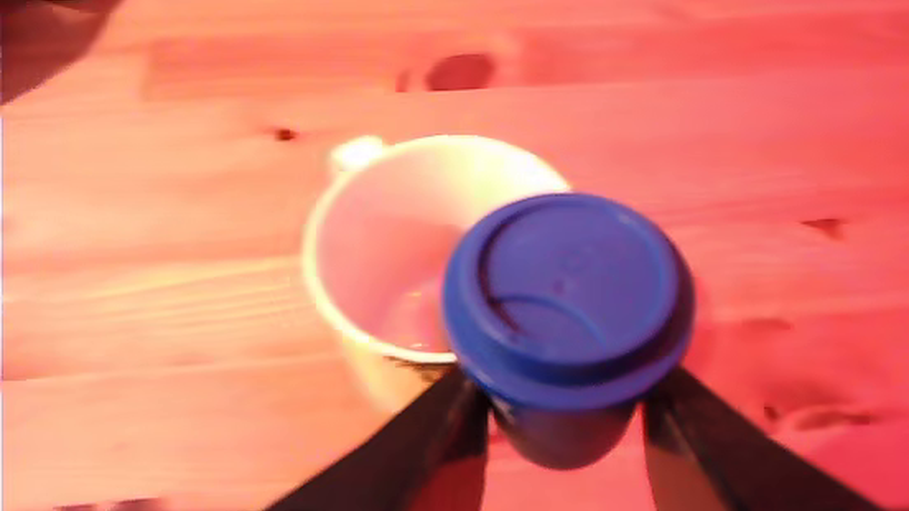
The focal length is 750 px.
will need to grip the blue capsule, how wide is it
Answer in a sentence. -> The true width of the blue capsule is 3 cm.
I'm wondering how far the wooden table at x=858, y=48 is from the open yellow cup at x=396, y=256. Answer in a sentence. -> A string stretched from the open yellow cup to the wooden table would measure 28 cm.
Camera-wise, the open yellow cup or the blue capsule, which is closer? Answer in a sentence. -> Of the open yellow cup and the blue capsule, the lower depth value goes to the blue capsule.
